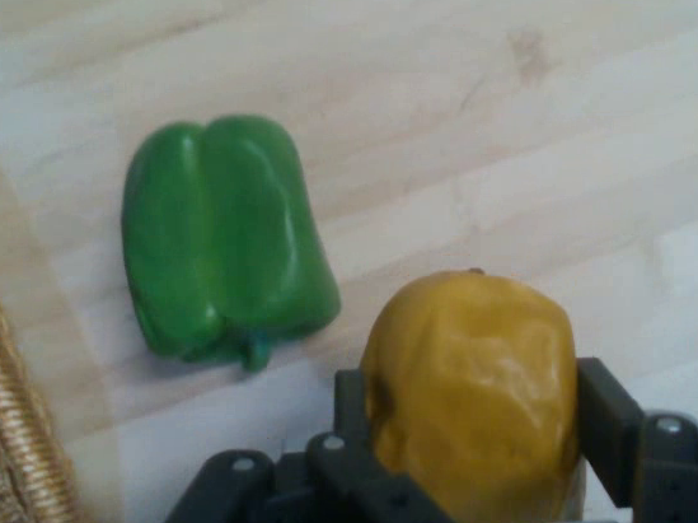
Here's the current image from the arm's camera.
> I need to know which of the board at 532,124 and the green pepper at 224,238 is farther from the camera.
the board
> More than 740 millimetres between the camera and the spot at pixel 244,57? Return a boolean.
false
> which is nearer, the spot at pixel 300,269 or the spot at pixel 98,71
the spot at pixel 300,269
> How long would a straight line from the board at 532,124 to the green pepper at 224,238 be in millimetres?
~128 millimetres
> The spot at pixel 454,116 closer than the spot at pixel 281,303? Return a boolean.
false
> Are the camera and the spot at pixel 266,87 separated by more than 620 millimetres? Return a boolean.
false
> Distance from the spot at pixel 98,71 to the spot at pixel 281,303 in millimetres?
~130 millimetres
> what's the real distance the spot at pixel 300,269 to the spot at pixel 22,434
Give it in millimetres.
~95 millimetres
